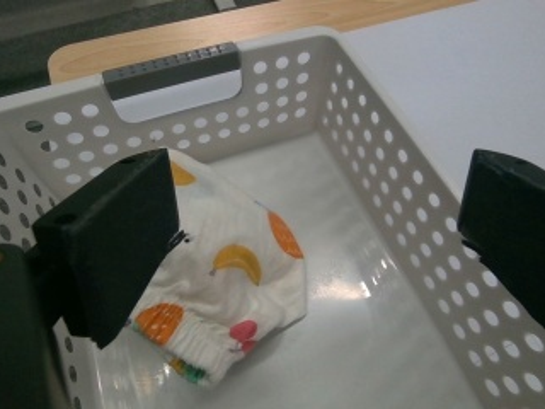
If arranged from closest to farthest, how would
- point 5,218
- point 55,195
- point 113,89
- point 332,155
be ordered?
point 5,218, point 113,89, point 55,195, point 332,155

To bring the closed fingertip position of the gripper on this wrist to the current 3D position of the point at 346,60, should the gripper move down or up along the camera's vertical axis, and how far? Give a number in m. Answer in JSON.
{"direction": "up", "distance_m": 0.090}

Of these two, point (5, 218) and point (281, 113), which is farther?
point (281, 113)

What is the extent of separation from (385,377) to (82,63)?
36.9cm

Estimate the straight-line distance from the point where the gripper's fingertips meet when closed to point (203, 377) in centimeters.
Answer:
10.0

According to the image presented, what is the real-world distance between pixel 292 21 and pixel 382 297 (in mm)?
312

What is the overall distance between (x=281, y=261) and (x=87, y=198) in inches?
5.96

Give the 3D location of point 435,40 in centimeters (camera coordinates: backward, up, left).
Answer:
(-36.0, 16.4, -16.3)

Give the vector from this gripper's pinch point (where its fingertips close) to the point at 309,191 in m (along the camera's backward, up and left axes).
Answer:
(-0.155, 0.011, -0.011)

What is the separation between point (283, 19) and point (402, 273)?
304 millimetres

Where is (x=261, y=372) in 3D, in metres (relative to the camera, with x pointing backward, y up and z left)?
(-0.206, -0.094, 0.006)

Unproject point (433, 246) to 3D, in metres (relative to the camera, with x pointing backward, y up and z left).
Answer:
(-0.196, -0.023, -0.088)

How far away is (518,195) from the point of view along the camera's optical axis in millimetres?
78

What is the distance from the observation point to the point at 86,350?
20.8 centimetres

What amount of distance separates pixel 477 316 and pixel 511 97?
0.785ft

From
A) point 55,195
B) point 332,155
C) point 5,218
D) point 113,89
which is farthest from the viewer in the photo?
point 332,155

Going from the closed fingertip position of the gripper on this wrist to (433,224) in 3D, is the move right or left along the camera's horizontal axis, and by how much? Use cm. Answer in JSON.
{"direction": "right", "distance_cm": 6.9}

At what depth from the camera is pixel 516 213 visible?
0.259 ft

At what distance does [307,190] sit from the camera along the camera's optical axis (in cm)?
26.6

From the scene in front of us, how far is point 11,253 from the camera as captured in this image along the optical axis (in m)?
0.068

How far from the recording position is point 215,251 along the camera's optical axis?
17.8 cm

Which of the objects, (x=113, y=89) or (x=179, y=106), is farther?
(x=179, y=106)

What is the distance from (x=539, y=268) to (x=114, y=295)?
0.291 ft

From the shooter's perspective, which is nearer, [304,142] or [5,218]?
[5,218]

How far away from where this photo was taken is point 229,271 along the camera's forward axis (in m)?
0.179

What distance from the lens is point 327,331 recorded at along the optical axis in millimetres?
217

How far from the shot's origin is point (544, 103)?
1.050ft
